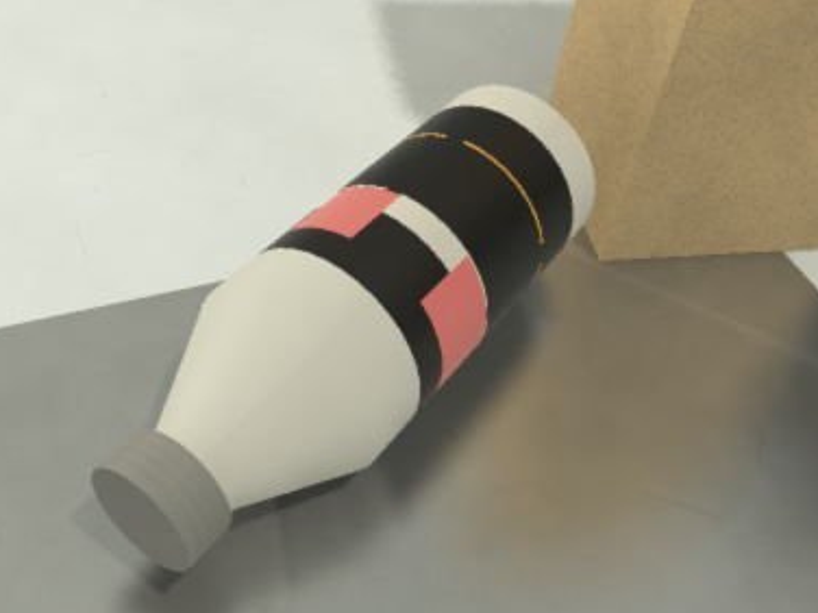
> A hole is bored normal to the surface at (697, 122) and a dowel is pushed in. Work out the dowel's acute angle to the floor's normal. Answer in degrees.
90°
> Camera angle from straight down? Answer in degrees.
42°
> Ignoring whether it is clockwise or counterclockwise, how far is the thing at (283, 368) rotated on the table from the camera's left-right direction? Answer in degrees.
55°
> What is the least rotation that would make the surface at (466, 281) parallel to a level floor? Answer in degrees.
52°
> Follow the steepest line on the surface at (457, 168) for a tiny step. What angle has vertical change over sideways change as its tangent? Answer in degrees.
4°
